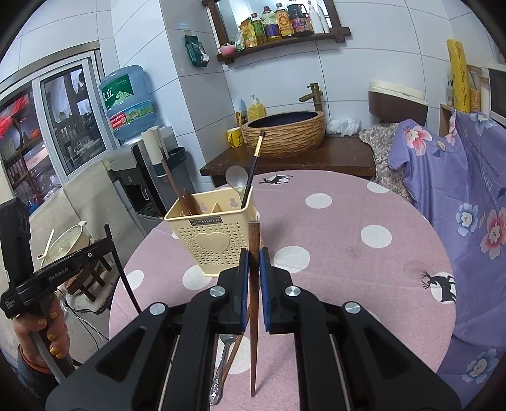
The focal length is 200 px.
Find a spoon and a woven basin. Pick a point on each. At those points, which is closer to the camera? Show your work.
Spoon: at (236, 176), depth ~ 30.3 cm
Woven basin: at (296, 131), depth ~ 68.4 cm
Compare the depths: 30.3 < 68.4
Closer to the camera: spoon
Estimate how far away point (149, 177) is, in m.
0.84
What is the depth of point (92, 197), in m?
0.81
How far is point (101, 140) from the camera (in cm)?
86.6
